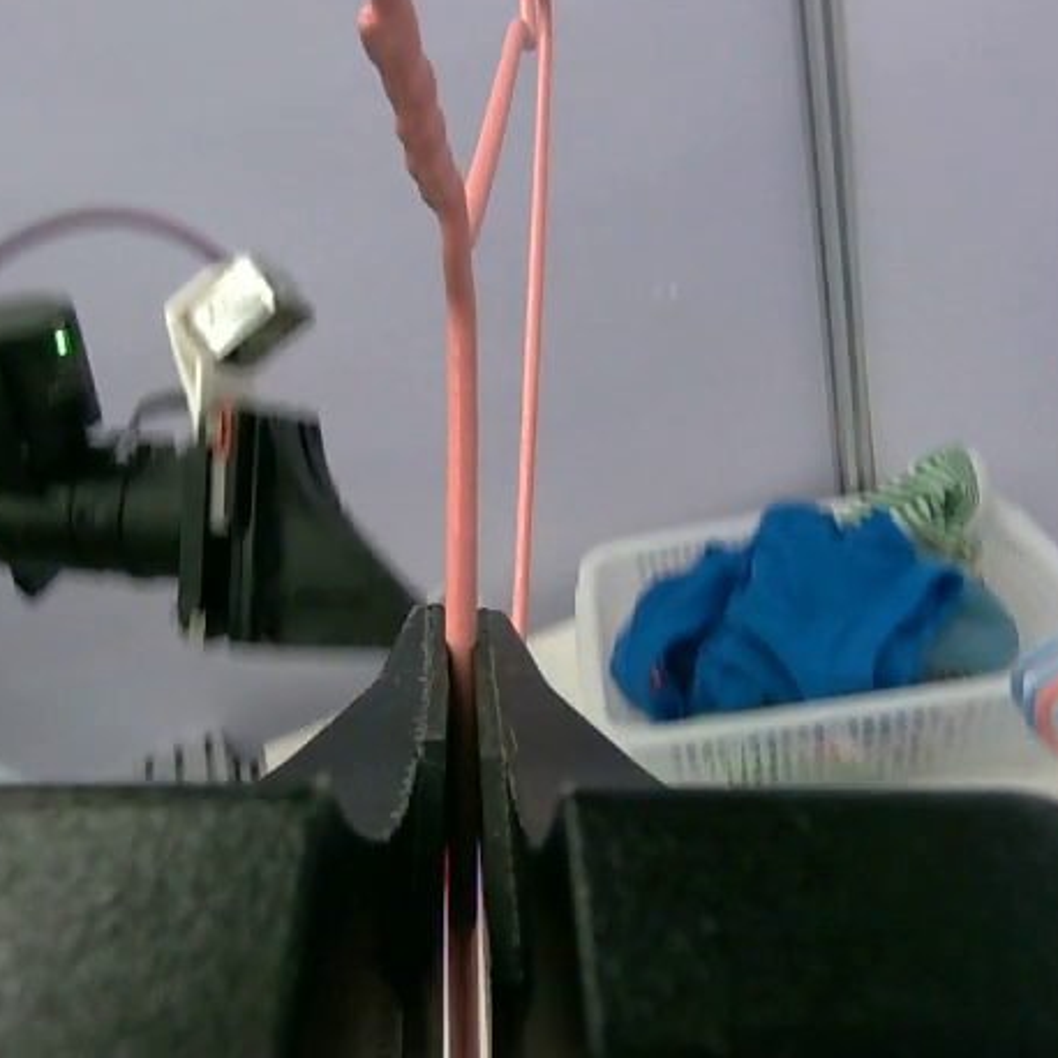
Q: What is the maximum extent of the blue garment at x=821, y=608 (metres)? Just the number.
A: 0.236
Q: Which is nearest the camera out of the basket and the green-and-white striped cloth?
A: basket
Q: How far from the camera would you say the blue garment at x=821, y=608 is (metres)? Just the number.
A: 0.623
